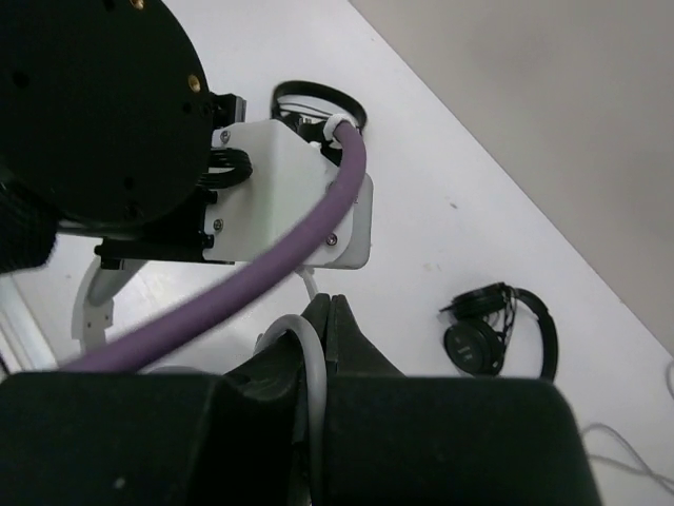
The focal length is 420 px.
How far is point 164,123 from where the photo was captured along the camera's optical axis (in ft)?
0.327

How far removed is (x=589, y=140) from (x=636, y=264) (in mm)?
204

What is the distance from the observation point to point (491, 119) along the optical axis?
70.2 centimetres

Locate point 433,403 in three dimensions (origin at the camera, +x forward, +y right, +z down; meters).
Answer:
(0.032, 0.007, 0.012)

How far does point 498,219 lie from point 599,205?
5.81 inches

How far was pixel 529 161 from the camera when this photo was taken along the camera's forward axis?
2.242 feet

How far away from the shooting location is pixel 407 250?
59.9 centimetres

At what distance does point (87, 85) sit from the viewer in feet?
0.267

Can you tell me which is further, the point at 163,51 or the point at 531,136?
the point at 531,136

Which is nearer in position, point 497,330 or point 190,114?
point 190,114

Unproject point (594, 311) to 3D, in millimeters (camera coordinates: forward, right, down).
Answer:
(647, 392, 97)

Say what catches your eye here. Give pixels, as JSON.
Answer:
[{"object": "cable", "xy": [313, 369]}]

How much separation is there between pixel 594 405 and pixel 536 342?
0.114 metres

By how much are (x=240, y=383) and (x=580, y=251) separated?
2.439 feet

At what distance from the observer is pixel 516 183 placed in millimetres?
722

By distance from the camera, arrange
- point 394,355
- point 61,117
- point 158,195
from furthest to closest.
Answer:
1. point 394,355
2. point 158,195
3. point 61,117

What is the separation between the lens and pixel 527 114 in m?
0.647

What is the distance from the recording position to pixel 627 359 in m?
0.624
